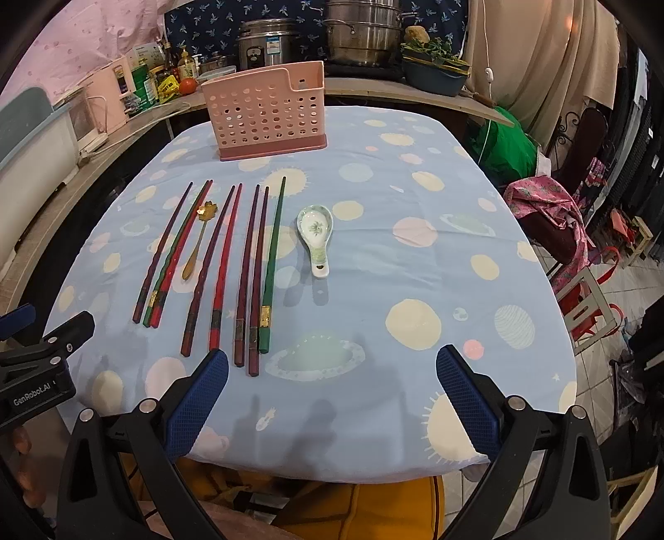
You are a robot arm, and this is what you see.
> From where this photo was taken, how far away is pixel (239, 246) (millimetres)? Format: JSON
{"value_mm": 259}
> distance camera pixel (152, 395)
[millimetres] Format: JSON
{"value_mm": 164}
> Give me the direct distance from pixel (366, 108) to pixel (152, 395). [millimetres] Format: JSON
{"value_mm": 679}
